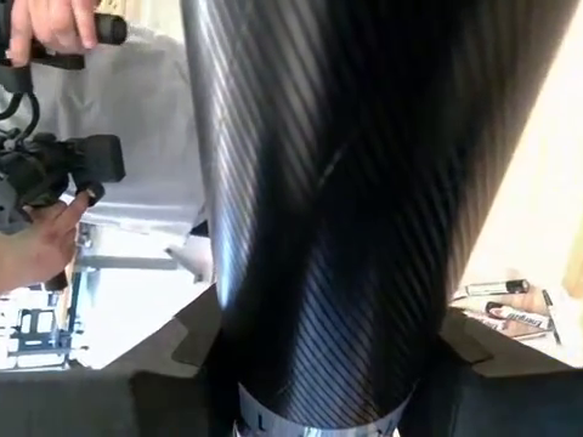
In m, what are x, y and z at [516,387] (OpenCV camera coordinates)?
(0.028, 0.021, 0.050)

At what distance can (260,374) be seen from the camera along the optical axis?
0.066 metres

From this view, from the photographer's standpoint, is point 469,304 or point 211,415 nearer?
point 211,415

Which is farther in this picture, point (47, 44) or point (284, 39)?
point (47, 44)

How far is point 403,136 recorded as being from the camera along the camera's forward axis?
4.3 cm

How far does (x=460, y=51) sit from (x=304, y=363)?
0.047 m

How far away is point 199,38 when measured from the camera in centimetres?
4.4

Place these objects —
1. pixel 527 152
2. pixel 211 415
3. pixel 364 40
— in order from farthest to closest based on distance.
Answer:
pixel 527 152
pixel 211 415
pixel 364 40

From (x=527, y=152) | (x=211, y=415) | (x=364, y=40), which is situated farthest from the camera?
(x=527, y=152)

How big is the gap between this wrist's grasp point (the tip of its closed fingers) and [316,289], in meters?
0.056

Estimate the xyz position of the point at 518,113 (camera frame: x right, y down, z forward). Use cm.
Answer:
(2.5, -1.2, 4.5)

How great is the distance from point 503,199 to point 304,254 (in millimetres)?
329

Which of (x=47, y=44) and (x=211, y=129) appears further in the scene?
(x=47, y=44)

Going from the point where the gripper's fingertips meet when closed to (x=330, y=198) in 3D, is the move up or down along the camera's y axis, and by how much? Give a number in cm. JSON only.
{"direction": "up", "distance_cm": 2.1}

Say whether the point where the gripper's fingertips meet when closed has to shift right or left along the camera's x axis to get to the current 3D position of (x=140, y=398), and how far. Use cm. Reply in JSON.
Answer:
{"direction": "left", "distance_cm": 1.8}

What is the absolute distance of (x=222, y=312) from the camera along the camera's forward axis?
0.068m

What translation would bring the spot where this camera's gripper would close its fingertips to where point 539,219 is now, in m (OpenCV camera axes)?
(0.184, -0.018, 0.199)

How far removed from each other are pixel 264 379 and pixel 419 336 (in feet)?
0.087

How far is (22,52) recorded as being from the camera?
13.44 inches

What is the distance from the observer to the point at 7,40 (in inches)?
13.35

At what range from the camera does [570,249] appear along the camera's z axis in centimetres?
29.0

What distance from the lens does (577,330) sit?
278 mm

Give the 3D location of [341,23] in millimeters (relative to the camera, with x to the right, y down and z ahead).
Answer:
(5, -19, 38)

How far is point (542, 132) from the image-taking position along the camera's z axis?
1.038 feet

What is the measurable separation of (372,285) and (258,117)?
0.027 metres

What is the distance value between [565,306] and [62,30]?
0.468 m

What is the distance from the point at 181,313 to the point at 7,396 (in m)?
0.042
